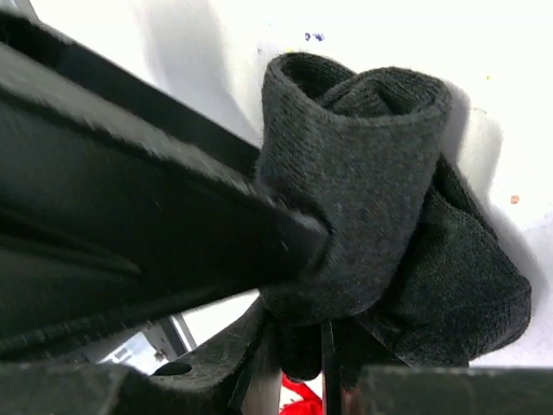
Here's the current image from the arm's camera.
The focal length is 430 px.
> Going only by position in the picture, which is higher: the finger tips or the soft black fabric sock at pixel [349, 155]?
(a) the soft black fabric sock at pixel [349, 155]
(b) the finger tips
a
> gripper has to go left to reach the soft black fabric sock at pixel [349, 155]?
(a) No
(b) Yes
a
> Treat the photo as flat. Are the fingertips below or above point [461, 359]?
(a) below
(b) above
b
